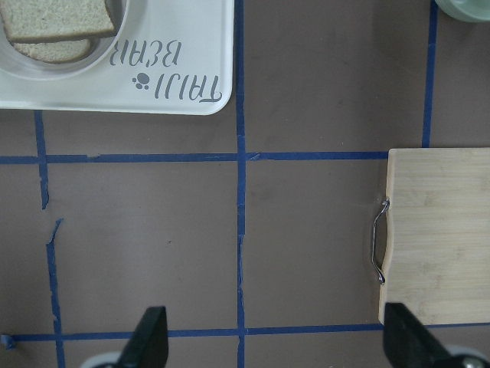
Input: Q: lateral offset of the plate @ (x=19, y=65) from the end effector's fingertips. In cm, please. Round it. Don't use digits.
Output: left by twenty-eight centimetres
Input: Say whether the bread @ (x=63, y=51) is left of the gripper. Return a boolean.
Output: true
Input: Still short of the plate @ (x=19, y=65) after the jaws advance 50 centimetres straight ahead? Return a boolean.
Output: false
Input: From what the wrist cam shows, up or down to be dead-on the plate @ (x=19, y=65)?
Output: up
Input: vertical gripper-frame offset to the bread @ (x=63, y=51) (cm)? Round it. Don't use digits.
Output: up by eighteen centimetres
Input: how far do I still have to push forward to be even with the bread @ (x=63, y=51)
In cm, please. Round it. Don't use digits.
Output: twenty-five centimetres
